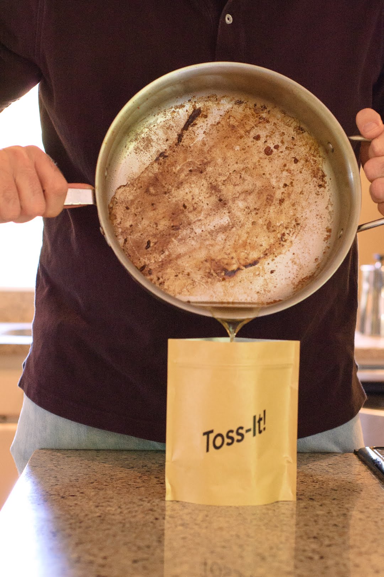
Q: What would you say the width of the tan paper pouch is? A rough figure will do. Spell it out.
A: Fourteen centimetres
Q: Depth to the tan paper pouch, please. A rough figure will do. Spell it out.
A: Ninety-three centimetres
